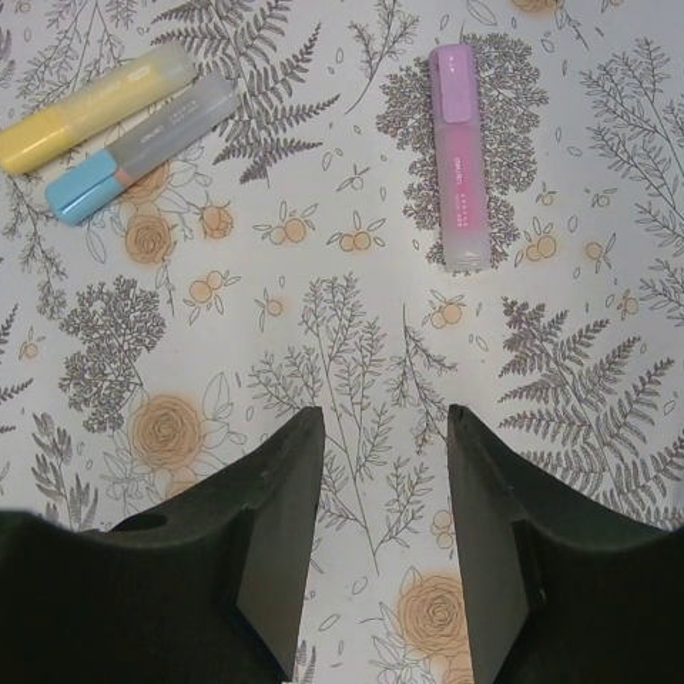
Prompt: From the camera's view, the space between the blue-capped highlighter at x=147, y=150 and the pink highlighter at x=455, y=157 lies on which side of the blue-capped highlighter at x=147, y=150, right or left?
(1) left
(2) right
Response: (2)

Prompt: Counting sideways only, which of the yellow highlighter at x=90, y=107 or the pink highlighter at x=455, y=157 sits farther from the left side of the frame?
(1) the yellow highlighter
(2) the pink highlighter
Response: (2)

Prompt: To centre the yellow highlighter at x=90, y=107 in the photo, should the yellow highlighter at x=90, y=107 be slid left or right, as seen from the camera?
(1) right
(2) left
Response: (1)

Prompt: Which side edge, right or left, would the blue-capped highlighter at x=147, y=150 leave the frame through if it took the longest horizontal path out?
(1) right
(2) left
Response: (1)

